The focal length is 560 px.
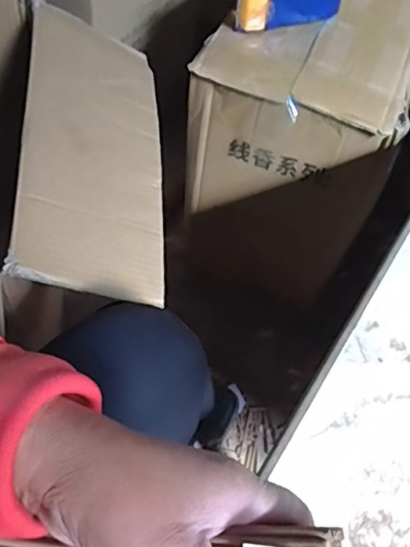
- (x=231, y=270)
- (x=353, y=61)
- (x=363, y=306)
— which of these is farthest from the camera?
(x=231, y=270)

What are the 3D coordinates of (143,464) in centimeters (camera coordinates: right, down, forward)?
(-2.3, 7.1, 20.3)

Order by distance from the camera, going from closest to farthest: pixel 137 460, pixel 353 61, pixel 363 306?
pixel 137 460 < pixel 363 306 < pixel 353 61

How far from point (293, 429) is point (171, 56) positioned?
77.8 centimetres

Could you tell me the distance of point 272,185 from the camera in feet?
2.632

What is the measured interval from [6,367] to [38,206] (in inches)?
13.64

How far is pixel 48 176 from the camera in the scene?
0.567 metres

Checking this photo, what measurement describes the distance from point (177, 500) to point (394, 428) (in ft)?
0.953

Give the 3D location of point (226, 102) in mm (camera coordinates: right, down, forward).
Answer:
(28, -218, 733)

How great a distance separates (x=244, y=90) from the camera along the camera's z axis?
2.318ft

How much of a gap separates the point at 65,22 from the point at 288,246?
18.99 inches

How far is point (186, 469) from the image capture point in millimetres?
207

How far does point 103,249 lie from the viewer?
56.3 cm

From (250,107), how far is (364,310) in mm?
347

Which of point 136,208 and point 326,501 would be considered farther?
point 136,208

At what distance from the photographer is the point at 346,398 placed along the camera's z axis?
446 millimetres

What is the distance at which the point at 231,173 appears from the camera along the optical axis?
812mm

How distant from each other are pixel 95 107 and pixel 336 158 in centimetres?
31.1

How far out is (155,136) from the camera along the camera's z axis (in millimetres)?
679

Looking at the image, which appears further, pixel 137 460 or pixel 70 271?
pixel 70 271

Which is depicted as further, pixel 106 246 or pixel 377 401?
pixel 106 246

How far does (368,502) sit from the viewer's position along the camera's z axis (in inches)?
15.89

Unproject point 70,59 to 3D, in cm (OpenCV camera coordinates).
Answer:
(-15.7, -24.8, 66.5)
